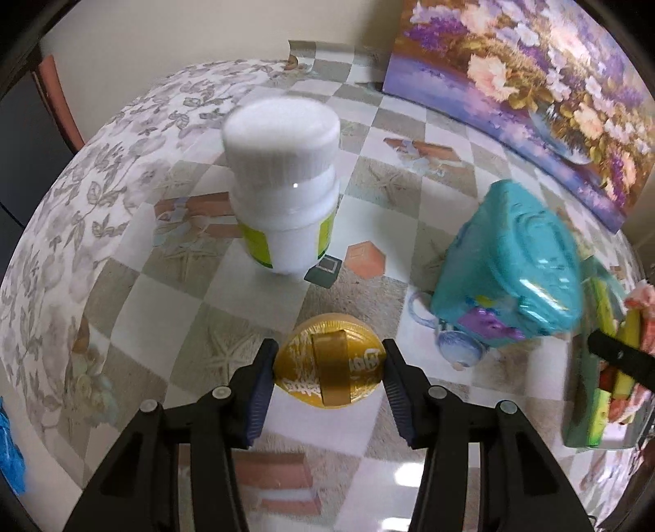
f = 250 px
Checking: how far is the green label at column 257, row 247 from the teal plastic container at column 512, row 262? 131 mm.
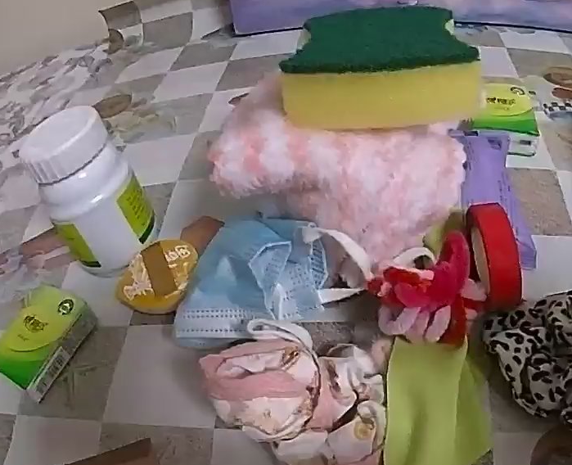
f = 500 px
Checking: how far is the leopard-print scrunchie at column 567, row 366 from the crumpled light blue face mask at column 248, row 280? 150 mm.
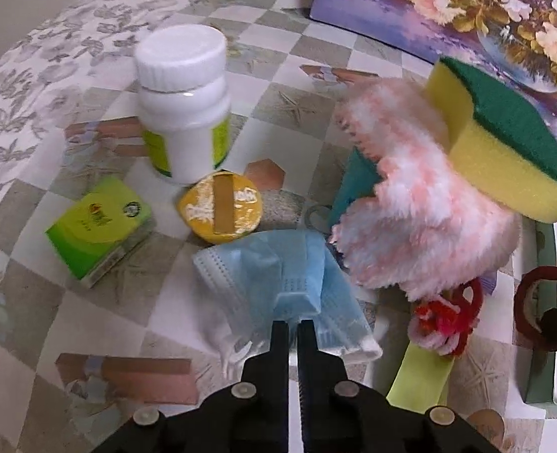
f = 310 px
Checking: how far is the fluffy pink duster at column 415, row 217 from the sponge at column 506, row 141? 48 mm.
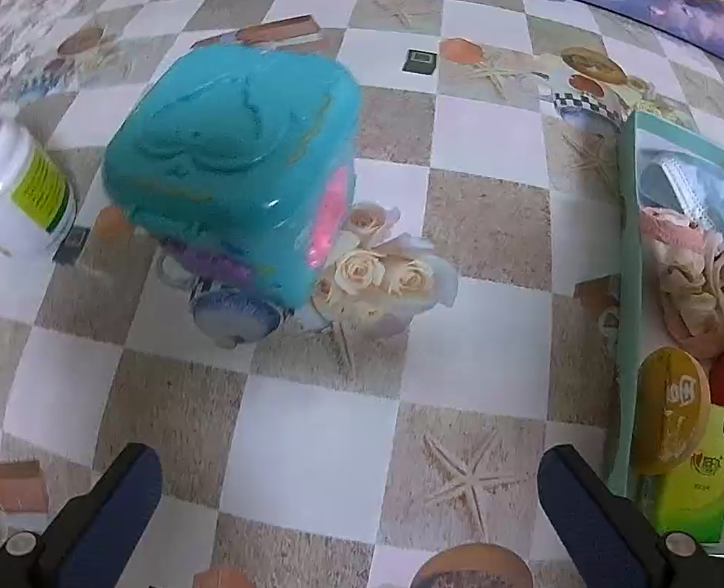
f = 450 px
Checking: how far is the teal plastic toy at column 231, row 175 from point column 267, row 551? 146 mm.
